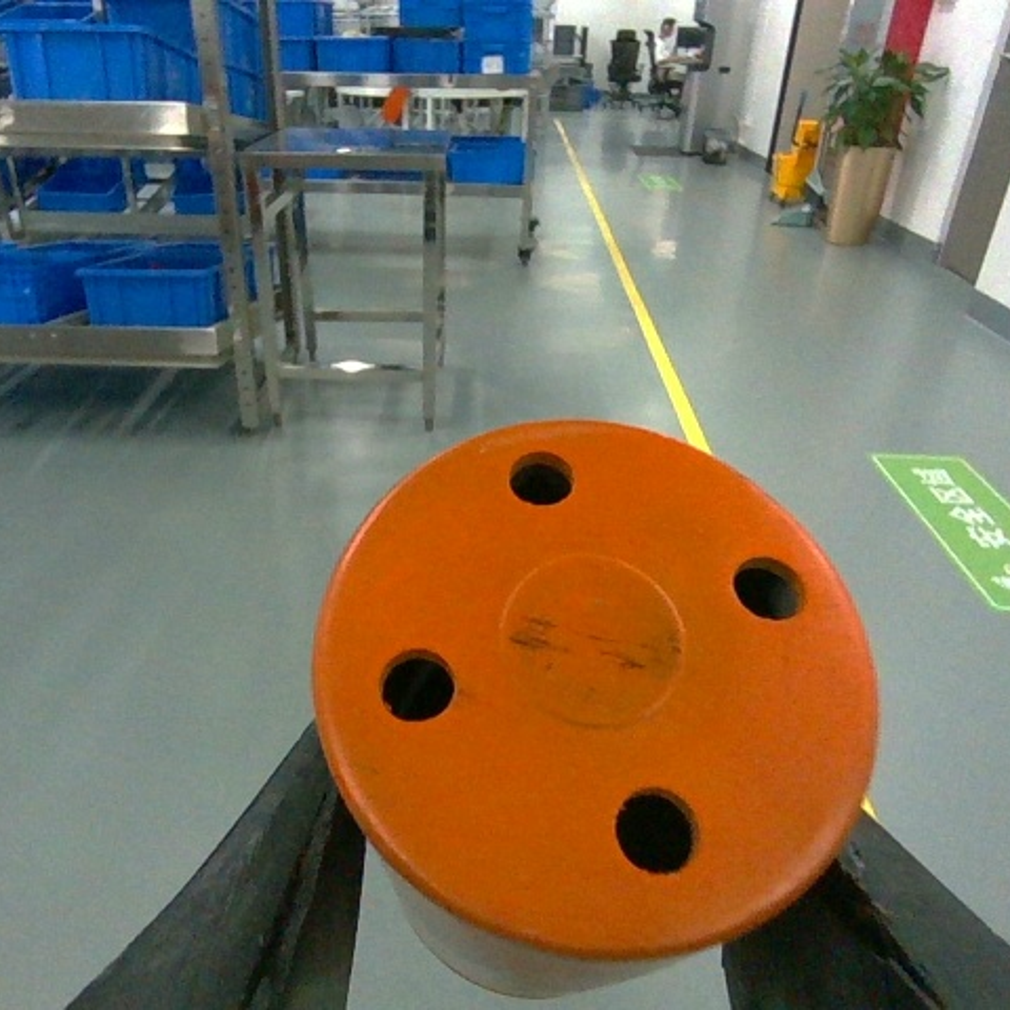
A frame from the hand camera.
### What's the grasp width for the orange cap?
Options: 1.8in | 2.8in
1.8in

